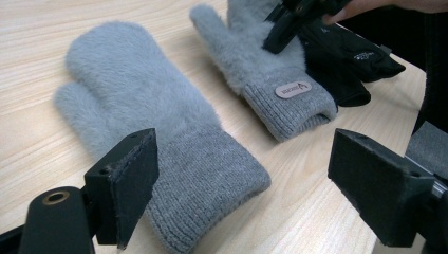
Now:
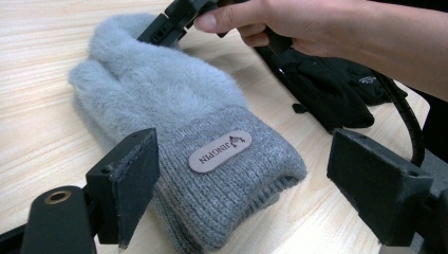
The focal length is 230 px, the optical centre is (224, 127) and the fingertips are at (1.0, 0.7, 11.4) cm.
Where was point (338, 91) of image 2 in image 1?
[332, 70]
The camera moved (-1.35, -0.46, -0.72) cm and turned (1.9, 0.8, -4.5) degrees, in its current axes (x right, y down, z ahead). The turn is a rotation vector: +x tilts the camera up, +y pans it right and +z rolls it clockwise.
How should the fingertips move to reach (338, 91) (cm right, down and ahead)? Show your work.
In image 1: (332, 70)
Lens distortion: small
With the camera's turn undone = (332, 70) rotated by (-1.9, -0.8, 4.5) degrees = (331, 87)
Disparity in x = 331 − 338 = -7 px, too small to triangulate
Estimated depth ≈ 30.2 cm
Right of the camera = (x − centre x) × depth ÷ focal length = (338 − 224) × 30.2 ÷ 230 = 15.0 cm
Down from the camera = (y − centre y) × depth ÷ focal length = (91 − 127) × 30.2 ÷ 230 = -4.7 cm
Offset = (right, down, depth) − fingertips = (15.0, -4.7, 30.2) − (1.0, 0.7, 11.4) = (14.0, -5.4, 18.8) cm
If I closed now, would that point be between the fingertips? no
